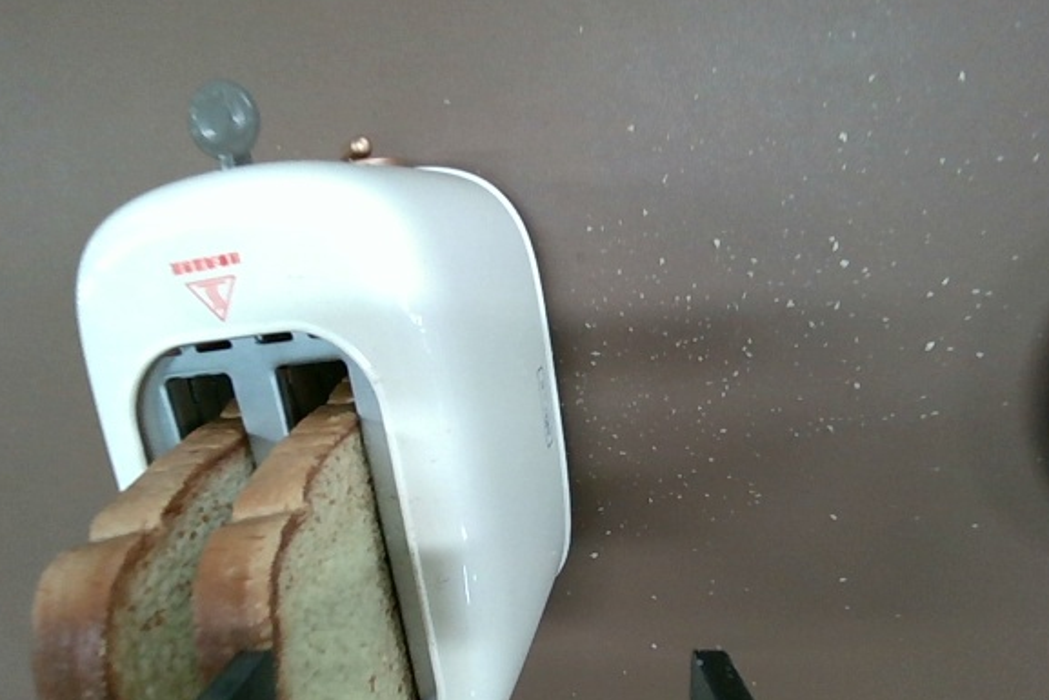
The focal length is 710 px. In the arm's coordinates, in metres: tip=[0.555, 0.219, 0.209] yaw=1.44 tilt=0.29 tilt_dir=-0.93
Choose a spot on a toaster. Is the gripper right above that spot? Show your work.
Toaster: pixel (435, 410)
Spot straight below the gripper: (596, 399)
Offset right in the image ≈ -0.031 m
Offset up in the image ≈ 0.041 m
Image right, in the arm's axes = (cos(yaw), sin(yaw)) = (cos(1.44), sin(1.44)) = (0.130, 0.991)
Image up, in the arm's axes = (-sin(yaw), cos(yaw)) = (-0.991, 0.130)
Move = offset right · image right + offset up · image up = -0.031 · (0.130, 0.991) + 0.041 · (-0.991, 0.130) = (-0.045, -0.025) m
Goal = tip + move = (0.555, 0.219) + (-0.045, -0.025) = (0.510, 0.194) m
Length of the move = √((-0.045)² + (-0.025)²) = 0.051 m
Lined up (within 0.02 m)? 0.051 ≥ 0.02, so no
